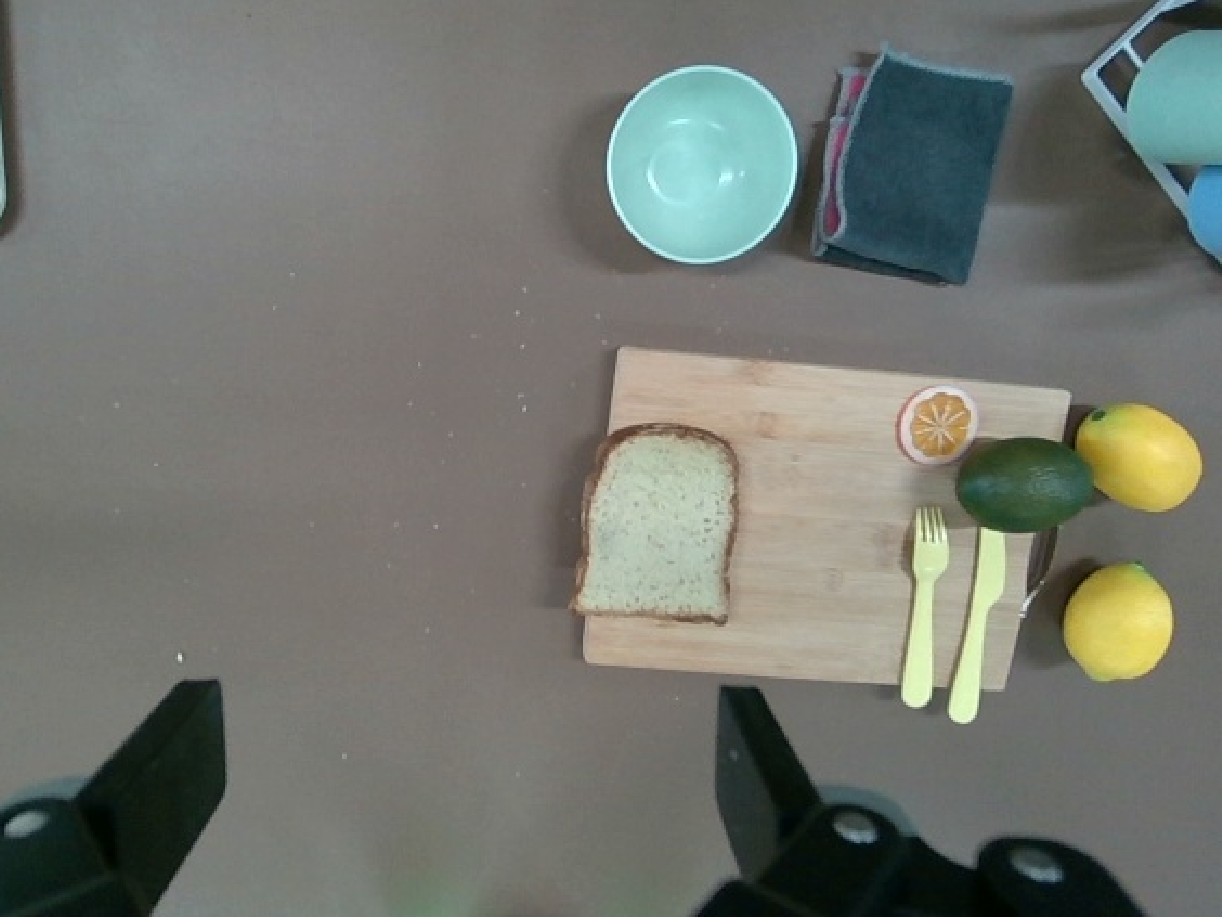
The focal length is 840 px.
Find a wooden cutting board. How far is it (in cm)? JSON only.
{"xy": [828, 488], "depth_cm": 60.9}
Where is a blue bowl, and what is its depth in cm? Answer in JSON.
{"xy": [705, 148], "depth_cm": 55.6}
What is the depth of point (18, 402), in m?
0.59
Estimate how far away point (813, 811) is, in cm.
11.1
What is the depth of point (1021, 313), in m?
0.60
